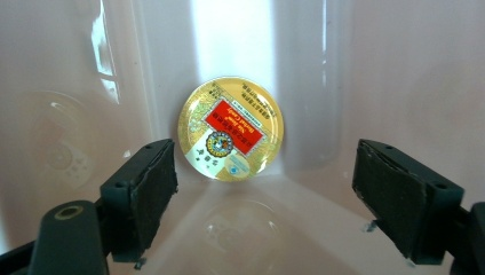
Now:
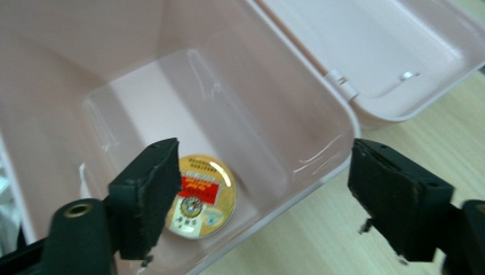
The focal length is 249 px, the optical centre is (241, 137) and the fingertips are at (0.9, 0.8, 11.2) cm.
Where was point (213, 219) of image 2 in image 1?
[237, 169]
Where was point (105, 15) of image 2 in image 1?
out of view
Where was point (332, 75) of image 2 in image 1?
out of view
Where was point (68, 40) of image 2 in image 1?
out of view
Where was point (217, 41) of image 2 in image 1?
out of view
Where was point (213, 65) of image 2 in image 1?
out of view
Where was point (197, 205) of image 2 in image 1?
[226, 146]
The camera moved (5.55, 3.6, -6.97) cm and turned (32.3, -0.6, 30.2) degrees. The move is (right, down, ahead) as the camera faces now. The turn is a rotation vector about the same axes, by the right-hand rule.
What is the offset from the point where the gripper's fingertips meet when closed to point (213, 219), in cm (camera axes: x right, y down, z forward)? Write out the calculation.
In image 1: (237, 169)
Lens distortion: small
Corrected for the turn = (237, 169) rotated by (-32.3, 0.6, -30.2) degrees = (304, 330)
Disparity in y = 330 - 219 = 111 px
Pixels from centre = 330 - 137 = 193 px
Depth = (focal length * move down - pixels from centre * move ahead) / disparity = (249 * 3.6 - 193 * (-6.97)) / 111 = (896.4 - (-1345.21)) / 111 = 2241.61 / 111 = 20.2 cm
Right of the camera = (x - centre x) * depth / focal length = (213 - 241) * 20.2 / 249 = -2.3 cm
Down from the camera = (y - centre y) * depth / focal length = (219 - 137) * 20.2 / 249 = 6.7 cm
Offset = (right, down, depth) - fingertips = (-2.3, 6.7, 20.2) - (0.9, 0.8, 11.2) = (-3.2, 5.9, 9.0) cm
Between the fingers? no
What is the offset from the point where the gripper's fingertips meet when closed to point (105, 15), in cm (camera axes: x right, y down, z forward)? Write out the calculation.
In image 1: out of view, so can't triangulate
Depth: about 21.0 cm
Right of the camera: about -11.6 cm
Down from the camera: about -10.4 cm
Offset = (right, down, depth) - fingertips = (-11.6, -10.4, 21.0) - (0.9, 0.8, 11.2) = (-12.5, -11.2, 9.8) cm
Between the fingers? no
